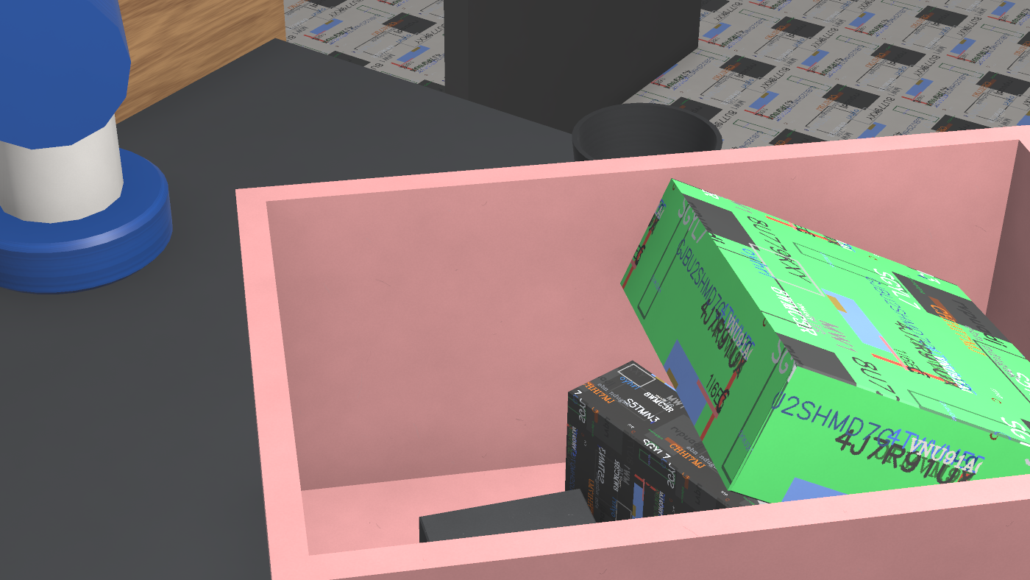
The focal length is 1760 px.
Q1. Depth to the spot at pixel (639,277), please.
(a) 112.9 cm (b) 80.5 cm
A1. (b) 80.5 cm

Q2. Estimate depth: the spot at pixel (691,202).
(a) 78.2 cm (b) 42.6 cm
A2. (a) 78.2 cm

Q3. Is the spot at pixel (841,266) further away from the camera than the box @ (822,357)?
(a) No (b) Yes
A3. (b) Yes

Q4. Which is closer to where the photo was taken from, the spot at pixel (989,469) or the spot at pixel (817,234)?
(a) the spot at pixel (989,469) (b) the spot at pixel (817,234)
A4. (a) the spot at pixel (989,469)

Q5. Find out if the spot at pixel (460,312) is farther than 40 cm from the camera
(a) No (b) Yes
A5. (b) Yes

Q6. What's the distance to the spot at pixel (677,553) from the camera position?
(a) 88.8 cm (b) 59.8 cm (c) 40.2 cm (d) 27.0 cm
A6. (b) 59.8 cm

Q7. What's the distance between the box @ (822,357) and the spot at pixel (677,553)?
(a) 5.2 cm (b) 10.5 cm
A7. (b) 10.5 cm

